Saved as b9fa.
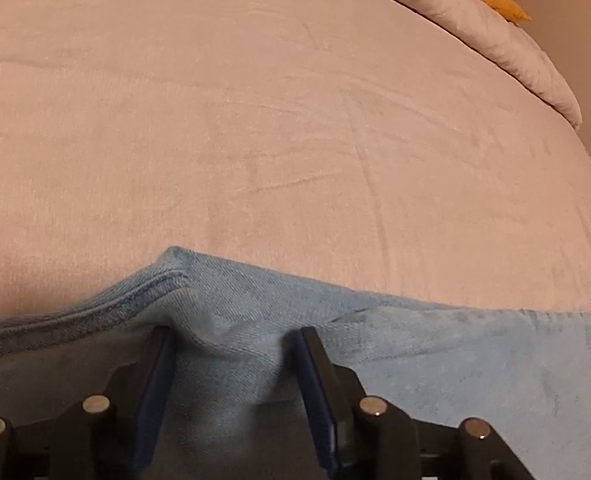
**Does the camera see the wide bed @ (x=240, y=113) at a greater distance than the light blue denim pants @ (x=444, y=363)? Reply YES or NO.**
YES

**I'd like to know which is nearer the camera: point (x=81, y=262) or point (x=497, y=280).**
Point (x=81, y=262)

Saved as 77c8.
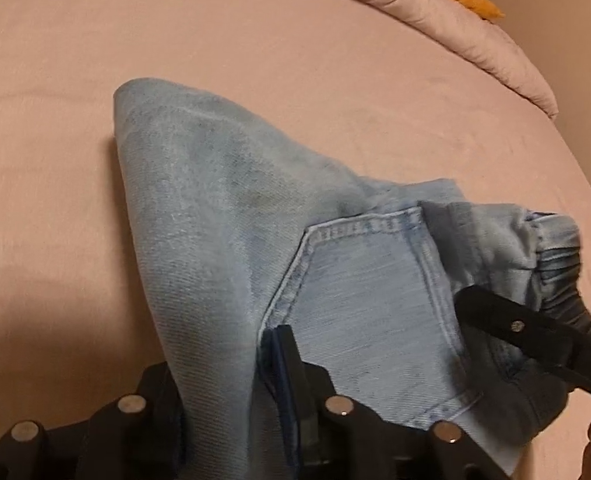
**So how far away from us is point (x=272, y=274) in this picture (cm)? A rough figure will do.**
Roughly 13 cm

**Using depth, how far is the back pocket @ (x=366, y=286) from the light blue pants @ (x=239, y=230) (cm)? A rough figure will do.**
Roughly 6 cm

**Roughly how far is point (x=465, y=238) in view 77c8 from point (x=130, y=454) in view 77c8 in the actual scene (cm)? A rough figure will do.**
Roughly 16 cm

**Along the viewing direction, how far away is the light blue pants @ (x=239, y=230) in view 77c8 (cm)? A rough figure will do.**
Roughly 12 cm

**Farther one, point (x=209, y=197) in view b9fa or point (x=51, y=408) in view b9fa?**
Point (x=209, y=197) in view b9fa

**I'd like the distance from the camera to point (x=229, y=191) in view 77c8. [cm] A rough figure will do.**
Roughly 12 cm

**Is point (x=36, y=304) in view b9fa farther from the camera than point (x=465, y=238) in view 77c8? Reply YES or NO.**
NO

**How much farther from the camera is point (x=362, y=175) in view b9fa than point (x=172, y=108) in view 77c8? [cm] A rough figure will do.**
8 cm

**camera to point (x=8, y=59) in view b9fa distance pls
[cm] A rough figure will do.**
Roughly 13 cm

